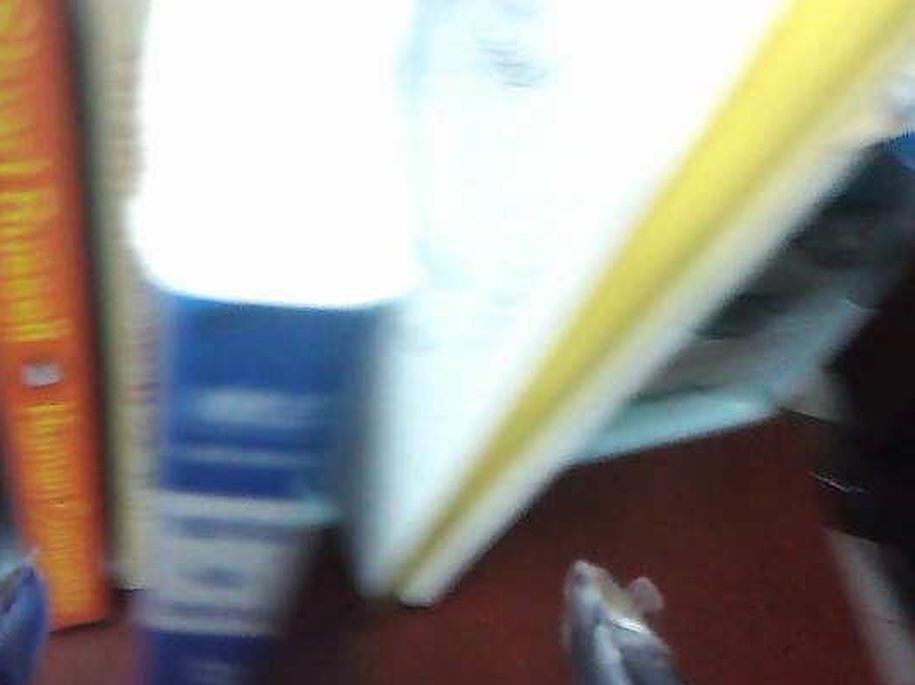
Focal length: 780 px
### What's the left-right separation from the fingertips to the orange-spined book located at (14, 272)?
Something like 6.2 centimeters to the left.

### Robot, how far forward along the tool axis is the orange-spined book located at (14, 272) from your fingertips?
It's 6.9 centimeters.

